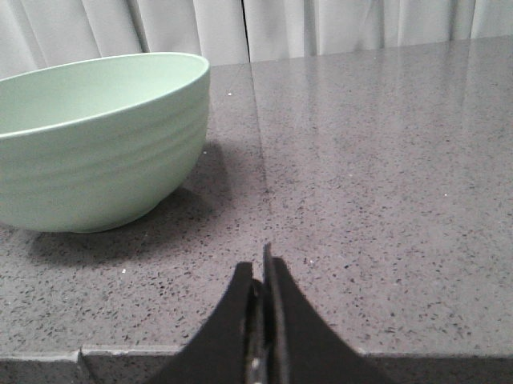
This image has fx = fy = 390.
Q1. The distance from the gripper fingertips to the bowl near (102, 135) is what? Use cm. Number only.
A1. 13.5

